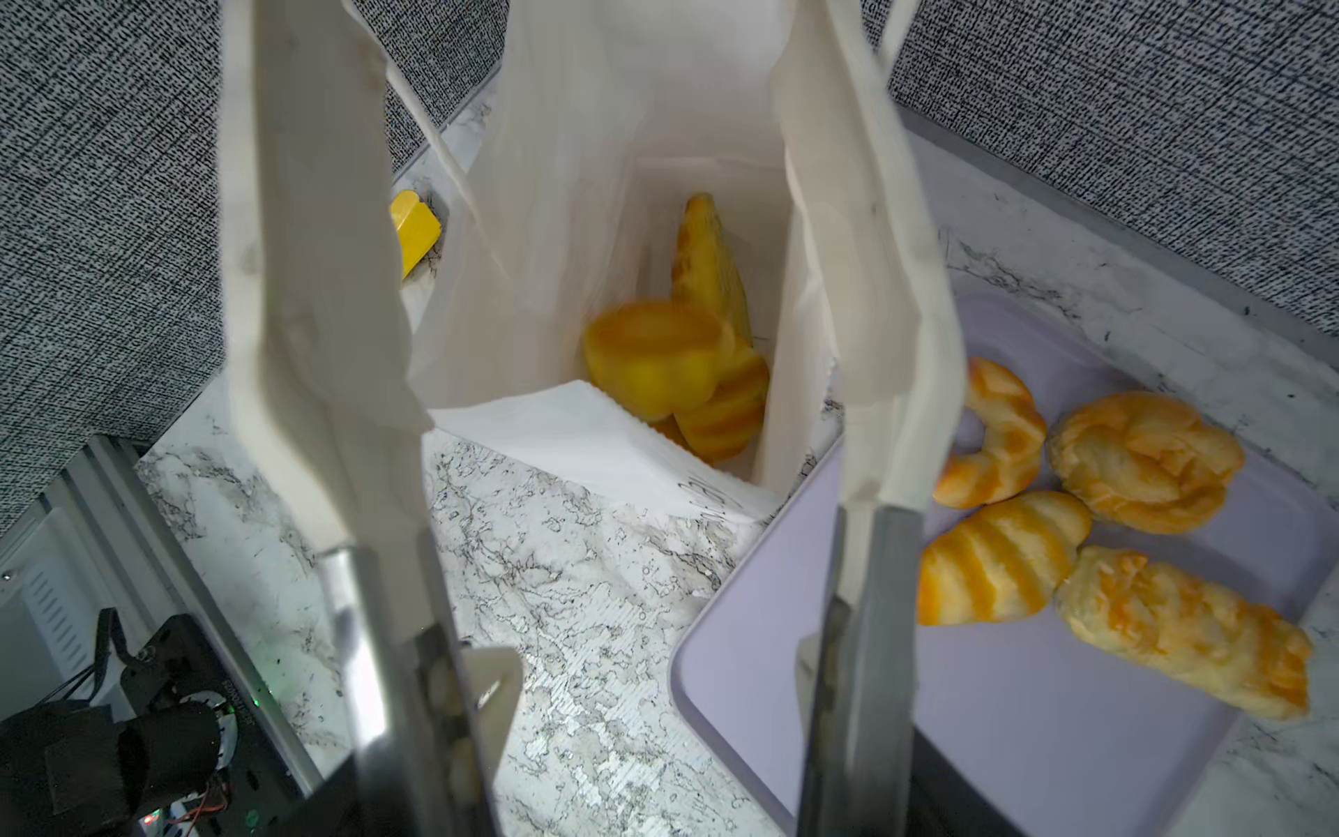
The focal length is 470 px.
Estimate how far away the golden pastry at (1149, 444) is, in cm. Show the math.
Real size ~ 8.0 cm
Edge pixels: (1112, 519), (1173, 398)
Size in pixels = sqrt((1173 - 1112)**2 + (519 - 398)**2) = 136 px
Distance = focal length * real size / size in pixels = 470 * 8.0 / 136 = 27.6 cm
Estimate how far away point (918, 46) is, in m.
0.40
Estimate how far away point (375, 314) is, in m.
0.07
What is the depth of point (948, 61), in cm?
39.6
